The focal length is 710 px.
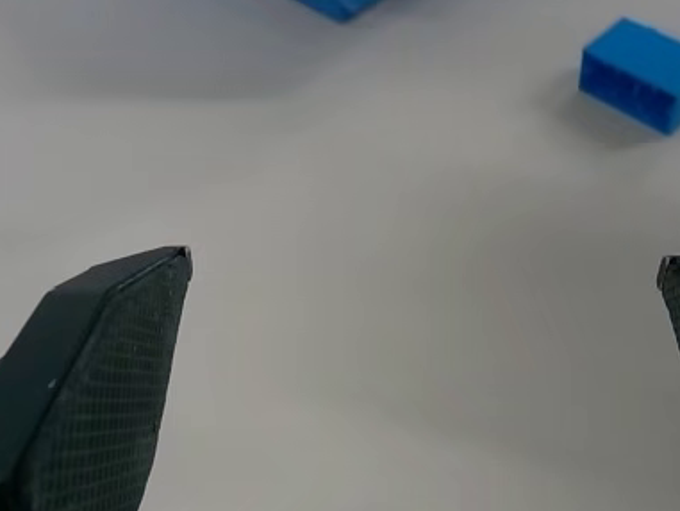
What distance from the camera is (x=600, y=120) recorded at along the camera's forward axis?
0.209m

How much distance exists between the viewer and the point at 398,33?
0.851 ft

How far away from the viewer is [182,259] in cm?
10.1

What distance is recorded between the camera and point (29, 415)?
62mm

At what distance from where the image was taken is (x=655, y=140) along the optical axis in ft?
0.655

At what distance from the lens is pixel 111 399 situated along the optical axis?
74mm

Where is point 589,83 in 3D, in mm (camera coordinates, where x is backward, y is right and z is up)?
(-211, 77, 53)

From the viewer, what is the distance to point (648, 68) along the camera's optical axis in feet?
0.640

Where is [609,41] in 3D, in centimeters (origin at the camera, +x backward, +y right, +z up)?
(-20.6, 8.1, 6.4)

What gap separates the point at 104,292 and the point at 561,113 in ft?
0.571

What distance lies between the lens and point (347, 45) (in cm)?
26.2

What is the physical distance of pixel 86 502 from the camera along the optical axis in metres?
0.068

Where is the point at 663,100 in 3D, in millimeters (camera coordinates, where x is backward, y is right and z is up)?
(-192, 91, 43)
